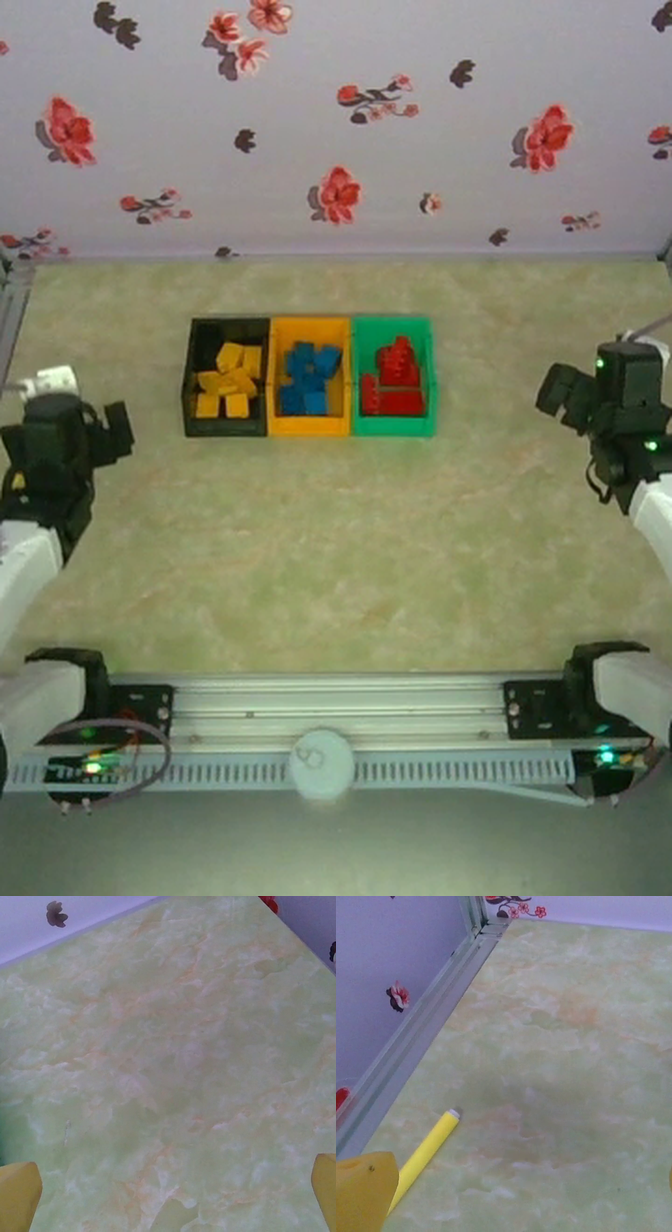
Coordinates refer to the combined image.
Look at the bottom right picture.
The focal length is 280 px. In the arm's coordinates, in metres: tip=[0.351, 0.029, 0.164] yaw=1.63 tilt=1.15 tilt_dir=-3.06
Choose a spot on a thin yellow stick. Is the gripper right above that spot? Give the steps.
Thin yellow stick: at (428, 1148)
Where the gripper would land: (545, 1213)
Offset right in the image: about -0.099 m
Offset up in the image: about 0.049 m
Image right, in the arm's axes = (cos(yaw), sin(yaw)) = (cos(1.63), sin(1.63)) = (-0.059, 0.998)
Image up, in the arm's axes = (-sin(yaw), cos(yaw)) = (-0.998, -0.059)
Move = offset right * image right + offset up * image up = -0.099 * (-0.059, 0.998) + 0.049 * (-0.998, -0.059) = (-0.043, -0.102) m
New position = tip + move = (0.351, 0.029) + (-0.043, -0.102) = (0.308, -0.073) m
Distance to move = sqrt((-0.043)^2 + (-0.102)^2) = 0.111 m
Lined up (within 0.02 m)? 0.111 >= 0.02, so no
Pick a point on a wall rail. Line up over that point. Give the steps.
Wall rail: at (411, 1071)
Where the gripper would land: (545, 1213)
Offset right in the image: about -0.148 m
Offset up in the image: about 0.143 m
Image right, in the arm's axes = (cos(yaw), sin(yaw)) = (cos(1.63), sin(1.63)) = (-0.059, 0.998)
Image up, in the arm's axes = (-sin(yaw), cos(yaw)) = (-0.998, -0.059)
Move = offset right * image right + offset up * image up = -0.148 * (-0.059, 0.998) + 0.143 * (-0.998, -0.059) = (-0.134, -0.156) m
New position = tip + move = (0.351, 0.029) + (-0.134, -0.156) = (0.217, -0.127) m
Distance to move = sqrt((-0.134)^2 + (-0.156)^2) = 0.206 m
Lined up before moving (within 0.02 m)? 0.206 >= 0.02, so no
